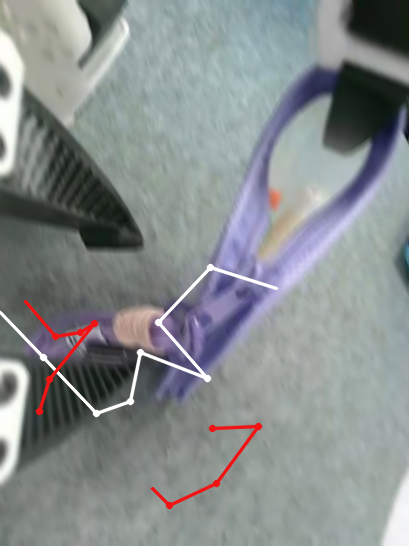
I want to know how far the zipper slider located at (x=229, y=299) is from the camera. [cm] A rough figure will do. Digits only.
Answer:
13
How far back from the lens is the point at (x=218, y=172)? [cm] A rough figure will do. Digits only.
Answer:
34
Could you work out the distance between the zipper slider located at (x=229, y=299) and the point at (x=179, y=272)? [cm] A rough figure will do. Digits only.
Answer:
17
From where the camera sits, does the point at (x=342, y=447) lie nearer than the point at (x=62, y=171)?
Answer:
no
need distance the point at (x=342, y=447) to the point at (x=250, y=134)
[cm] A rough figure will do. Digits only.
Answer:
32
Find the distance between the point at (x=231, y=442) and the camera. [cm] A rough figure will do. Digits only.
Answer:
31
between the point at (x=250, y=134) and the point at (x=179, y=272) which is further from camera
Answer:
point at (x=250, y=134)
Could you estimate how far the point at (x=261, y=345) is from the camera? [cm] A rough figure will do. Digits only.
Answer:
34
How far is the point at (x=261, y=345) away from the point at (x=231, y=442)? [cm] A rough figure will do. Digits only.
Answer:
8
